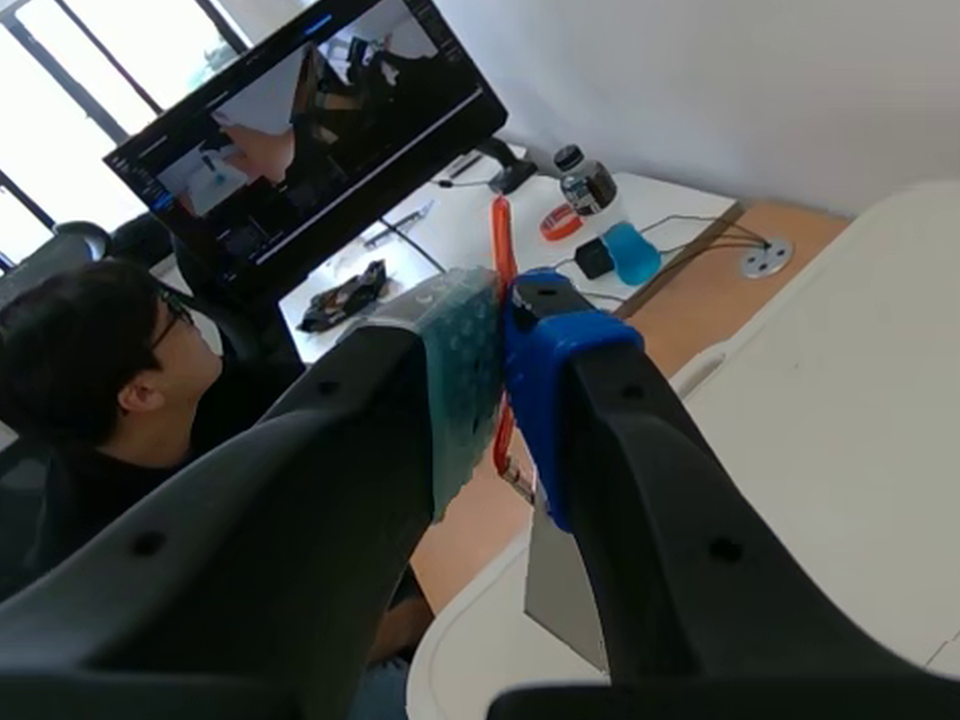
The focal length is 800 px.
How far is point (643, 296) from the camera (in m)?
1.153
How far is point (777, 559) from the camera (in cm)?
6.7
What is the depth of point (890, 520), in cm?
43.1
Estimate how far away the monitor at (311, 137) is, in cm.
142.9
